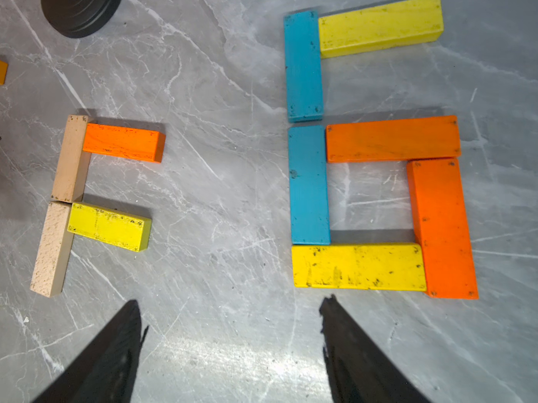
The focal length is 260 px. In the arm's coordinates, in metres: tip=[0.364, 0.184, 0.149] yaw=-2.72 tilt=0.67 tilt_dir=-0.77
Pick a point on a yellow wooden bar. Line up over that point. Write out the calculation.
Yellow wooden bar: pixel (405, 22)
Where the gripper would land: (278, 255)
Gap right in the picture ~ 0.105 m
Gap up in the picture ~ 0.175 m
Picture right, in the arm's axes = (cos(yaw), sin(yaw)) = (cos(-2.72), sin(-2.72)) = (-0.912, -0.409)
Picture up, in the arm's axes = (-sin(yaw), cos(yaw)) = (0.409, -0.912)
Move = gap right * picture right + gap up * picture up = 0.105 * (-0.912, -0.409) + 0.175 * (0.409, -0.912) = (-0.024, -0.203) m
Target = tip + move = (0.364, 0.184) + (-0.024, -0.203) = (0.340, -0.019) m
Length of the move = sqrt((-0.024)**2 + (-0.203)**2) = 0.204 m
Lined up before moving (within 0.02 m)? 0.204 >= 0.02, so no
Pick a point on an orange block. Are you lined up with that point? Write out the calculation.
Orange block: pixel (436, 190)
Where the gripper would land: (278, 255)
Gap right in the picture ~ 0.116 m
Gap up in the picture ~ 0.050 m
Picture right, in the arm's axes = (cos(yaw), sin(yaw)) = (cos(-2.72), sin(-2.72)) = (-0.912, -0.409)
Picture up, in the arm's axes = (-sin(yaw), cos(yaw)) = (0.409, -0.912)
Move = gap right * picture right + gap up * picture up = 0.116 * (-0.912, -0.409) + 0.050 * (0.409, -0.912) = (-0.085, -0.093) m
Target = tip + move = (0.364, 0.184) + (-0.085, -0.093) = (0.279, 0.091) m
Length of the move = sqrt((-0.085)**2 + (-0.093)**2) = 0.126 m
Lined up (within 0.02 m)? 0.126 >= 0.02, so no
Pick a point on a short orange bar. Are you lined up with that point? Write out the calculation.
Short orange bar: pixel (126, 142)
Where the gripper would land: (278, 255)
Gap right in the picture ~ -0.152 m
Gap up in the picture ~ 0.099 m
Picture right, in the arm's axes = (cos(yaw), sin(yaw)) = (cos(-2.72), sin(-2.72)) = (-0.912, -0.409)
Picture up, in the arm's axes = (-sin(yaw), cos(yaw)) = (0.409, -0.912)
Move = gap right * picture right + gap up * picture up = -0.152 * (-0.912, -0.409) + 0.099 * (0.409, -0.912) = (0.179, -0.028) m
Target = tip + move = (0.364, 0.184) + (0.179, -0.028) = (0.543, 0.156) m
Length of the move = sqrt(0.179**2 + (-0.028)**2) = 0.181 m
Lined up (within 0.02 m)? 0.181 >= 0.02, so no
